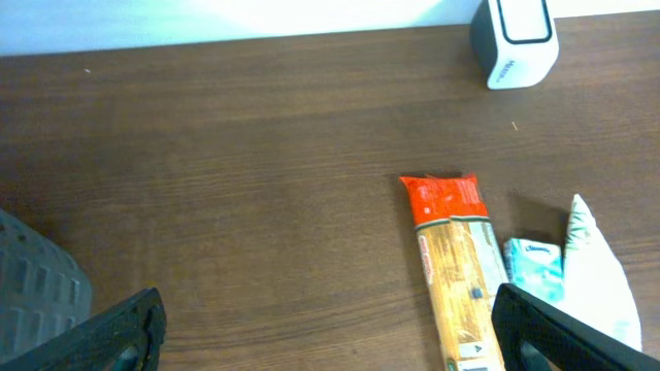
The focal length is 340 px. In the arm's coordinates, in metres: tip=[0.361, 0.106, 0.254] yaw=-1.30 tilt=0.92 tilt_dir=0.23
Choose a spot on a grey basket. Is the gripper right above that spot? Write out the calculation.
Grey basket: pixel (44, 282)
Going straight down, the gripper lands at: (316, 338)
Error right in the image ≈ -0.208 m
Error up in the image ≈ 0.033 m
Image right, in the arm's axes = (cos(yaw), sin(yaw)) = (cos(-1.30), sin(-1.30)) = (0.267, -0.964)
Image up, in the arm's axes = (-sin(yaw), cos(yaw)) = (0.964, 0.267)
Move = error right × image right + error up × image up = -0.208 × (0.267, -0.964) + 0.033 × (0.964, 0.267) = (-0.024, 0.209) m
New position = tip + move = (0.361, 0.106) + (-0.024, 0.209) = (0.337, 0.315) m
Length of the move = √((-0.024)² + 0.209²) = 0.210 m
Lined up (within 0.02 m)? 0.210 ≥ 0.02, so no
